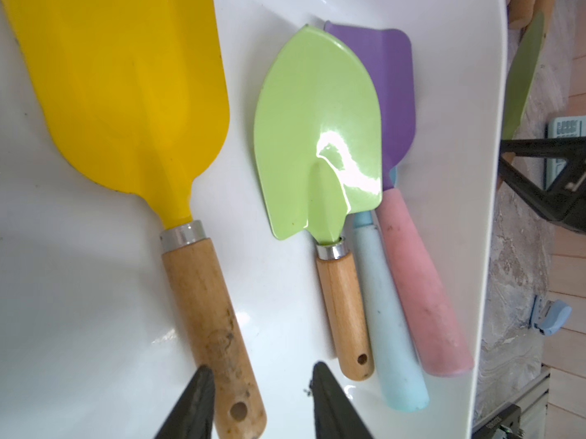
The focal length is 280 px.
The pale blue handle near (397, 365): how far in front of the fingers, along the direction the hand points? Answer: 4.4 cm along the approach axis.
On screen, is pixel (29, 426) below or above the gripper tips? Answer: In the image, pixel (29, 426) is below the gripper tips.
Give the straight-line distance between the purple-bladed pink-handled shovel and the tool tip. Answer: Distance is 18.8 cm.
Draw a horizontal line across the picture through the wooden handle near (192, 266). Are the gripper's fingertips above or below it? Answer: In the picture, the gripper's fingertips are below the wooden handle near (192, 266).
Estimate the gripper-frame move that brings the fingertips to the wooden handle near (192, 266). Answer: Using the gripper's own axes, the move from the fingertips to the wooden handle near (192, 266) is 2.8 cm to the left, 2.4 cm up and 2.6 cm forward.
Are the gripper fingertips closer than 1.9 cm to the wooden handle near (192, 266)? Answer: no
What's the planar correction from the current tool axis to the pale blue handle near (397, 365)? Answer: Move the gripper 7.7 cm to the right and 5.4 cm down.
